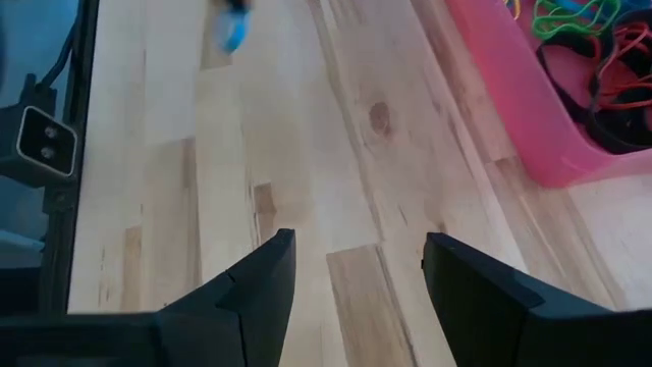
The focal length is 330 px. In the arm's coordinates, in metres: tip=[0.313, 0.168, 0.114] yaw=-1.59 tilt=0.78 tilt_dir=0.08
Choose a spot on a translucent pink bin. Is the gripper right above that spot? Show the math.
Translucent pink bin: at (564, 161)
Going straight down, the gripper lands at: (367, 286)
Offset right in the image ≈ 0.125 m
Offset up in the image ≈ 0.067 m
Image right, in the arm's axes = (cos(yaw), sin(yaw)) = (cos(-1.59), sin(-1.59)) = (-0.019, -1.000)
Image up, in the arm's axes = (-sin(yaw), cos(yaw)) = (1.000, -0.019)
Move = offset right × image right + offset up × image up = 0.125 × (-0.019, -1.000) + 0.067 × (1.000, -0.019) = (0.065, -0.126) m
Goal = tip + move = (0.313, 0.168) + (0.065, -0.126) = (0.378, 0.042) m
Distance to move = √(0.065² + (-0.126)²) = 0.142 m
Lined up (within 0.02 m)? 0.142 ≥ 0.02, so no
